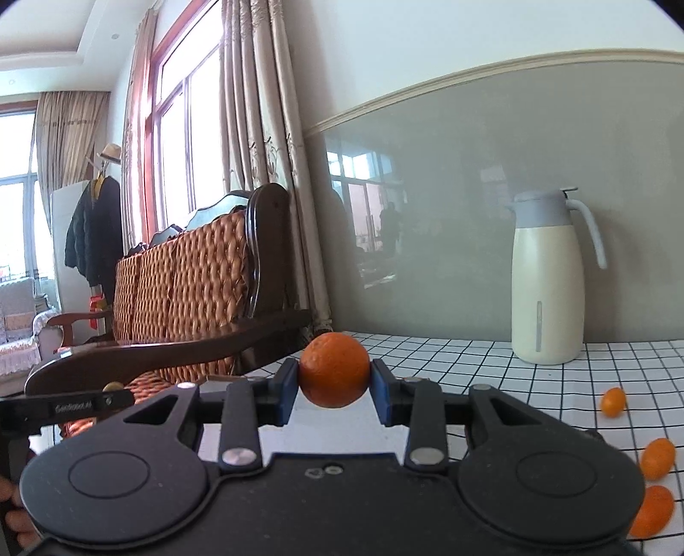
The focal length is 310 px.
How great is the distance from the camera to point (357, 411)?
1.296 feet

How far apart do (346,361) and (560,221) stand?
45.0 centimetres

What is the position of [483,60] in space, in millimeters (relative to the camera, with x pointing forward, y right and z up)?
(503, 323, 498)

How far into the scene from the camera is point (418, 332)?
0.717 meters

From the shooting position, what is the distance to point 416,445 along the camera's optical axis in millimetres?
61

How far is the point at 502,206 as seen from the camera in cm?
55.2

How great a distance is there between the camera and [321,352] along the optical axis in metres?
0.124

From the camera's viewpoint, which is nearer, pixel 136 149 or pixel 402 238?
pixel 402 238

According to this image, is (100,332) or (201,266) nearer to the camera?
(201,266)

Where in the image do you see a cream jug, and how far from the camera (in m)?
(548, 282), 0.402 m

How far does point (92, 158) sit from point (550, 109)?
4.039 m

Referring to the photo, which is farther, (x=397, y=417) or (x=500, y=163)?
(x=500, y=163)

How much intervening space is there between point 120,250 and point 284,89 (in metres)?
1.827

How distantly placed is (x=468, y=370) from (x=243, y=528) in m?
0.500

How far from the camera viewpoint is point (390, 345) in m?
0.655

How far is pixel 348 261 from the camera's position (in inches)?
32.15

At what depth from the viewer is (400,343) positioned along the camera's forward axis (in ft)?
2.149

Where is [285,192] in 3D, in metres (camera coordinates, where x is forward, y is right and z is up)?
(0.825, -0.133, 0.262)
